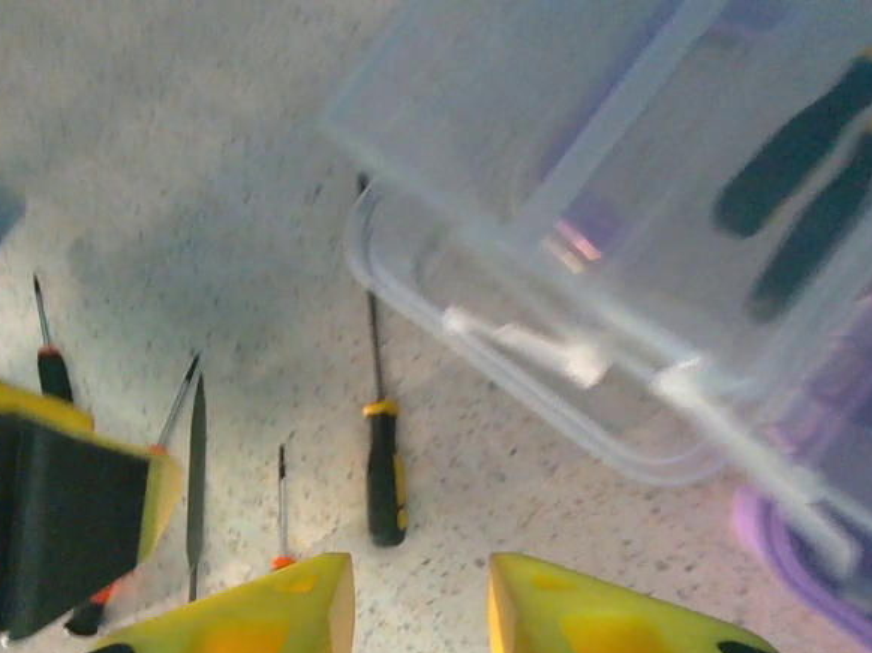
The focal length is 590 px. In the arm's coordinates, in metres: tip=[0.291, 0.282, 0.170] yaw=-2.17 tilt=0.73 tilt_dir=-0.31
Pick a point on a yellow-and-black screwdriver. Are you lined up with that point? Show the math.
Yellow-and-black screwdriver: pixel (384, 472)
Going straight down, the gripper lands at: (513, 534)
Offset right in the image ≈ -0.051 m
Offset up in the image ≈ 0.025 m
Image right, in the arm's axes = (cos(yaw), sin(yaw)) = (cos(-2.17), sin(-2.17)) = (-0.564, -0.826)
Image up, in the arm's axes = (-sin(yaw), cos(yaw)) = (0.826, -0.564)
Move = offset right × image right + offset up × image up = -0.051 × (-0.564, -0.826) + 0.025 × (0.826, -0.564) = (0.049, 0.028) m
Target = tip + move = (0.291, 0.282) + (0.049, 0.028) = (0.340, 0.310) m
Distance to move = √(0.049² + 0.028²) = 0.056 m
Lined up (within 0.02 m)? 0.056 ≥ 0.02, so no
